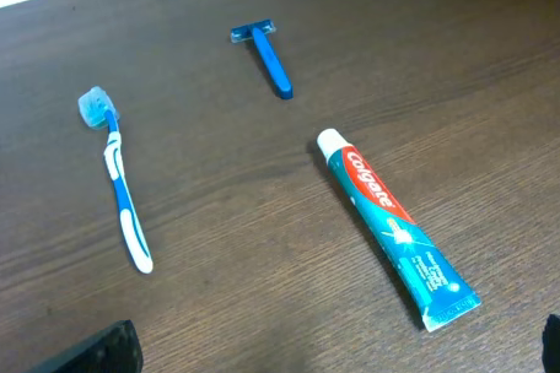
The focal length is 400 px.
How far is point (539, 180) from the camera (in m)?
0.262
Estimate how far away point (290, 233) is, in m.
0.249
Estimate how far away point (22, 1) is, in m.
0.474
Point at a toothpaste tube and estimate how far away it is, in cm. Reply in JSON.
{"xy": [443, 295], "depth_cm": 20.9}
